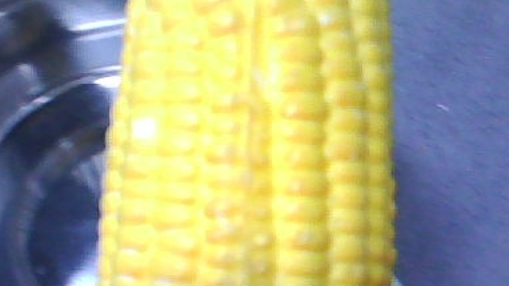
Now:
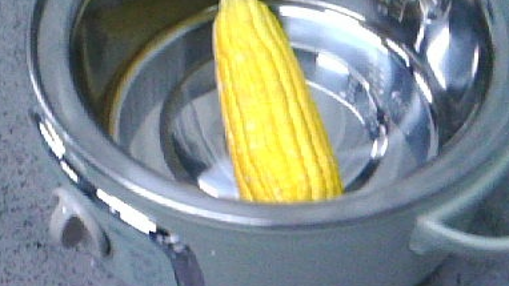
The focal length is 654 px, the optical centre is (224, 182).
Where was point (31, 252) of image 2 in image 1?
out of view
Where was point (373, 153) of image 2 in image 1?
hidden
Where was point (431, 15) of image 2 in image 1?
hidden
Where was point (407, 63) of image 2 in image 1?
hidden
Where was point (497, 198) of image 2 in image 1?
hidden
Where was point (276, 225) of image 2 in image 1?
out of view
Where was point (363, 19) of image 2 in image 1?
hidden
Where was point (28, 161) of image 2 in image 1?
out of view
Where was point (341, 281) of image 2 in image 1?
out of view
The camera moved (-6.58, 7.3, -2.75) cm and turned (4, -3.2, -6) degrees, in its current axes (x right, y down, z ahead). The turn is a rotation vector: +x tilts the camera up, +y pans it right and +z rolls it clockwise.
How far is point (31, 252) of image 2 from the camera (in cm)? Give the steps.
In image 1: out of view, so can't triangulate
Depth: about 39.4 cm
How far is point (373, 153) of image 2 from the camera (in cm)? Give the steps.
In image 1: hidden, so can't triangulate
Depth: about 36.9 cm
